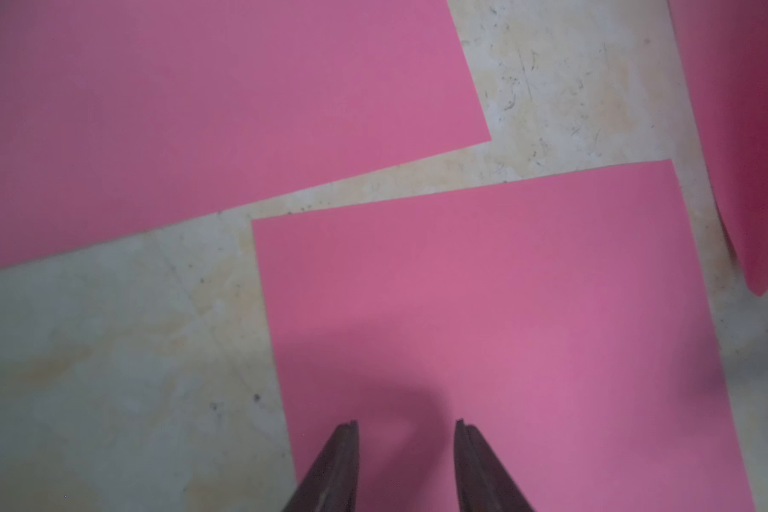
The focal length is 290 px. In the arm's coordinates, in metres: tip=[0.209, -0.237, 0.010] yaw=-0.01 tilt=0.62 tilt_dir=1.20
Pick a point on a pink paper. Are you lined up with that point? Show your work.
Pink paper: at (509, 306)
Spot straight below the gripper: (395, 427)
Error right in the image ≈ 0.046 m
Error up in the image ≈ 0.037 m
Image right, in the arm's axes = (cos(yaw), sin(yaw)) = (cos(-0.01), sin(-0.01)) = (1.000, -0.010)
Image up, in the arm's axes = (-sin(yaw), cos(yaw)) = (0.010, 1.000)
Move = error right · image right + error up · image up = 0.046 · (1.000, -0.010) + 0.037 · (0.010, 1.000) = (0.046, 0.037) m
Target = tip + move = (0.209, -0.237) + (0.046, 0.037) = (0.255, -0.200) m
Length of the move = √(0.046² + 0.037²) = 0.059 m
Lined up (within 0.02 m)? 0.059 ≥ 0.02, so no
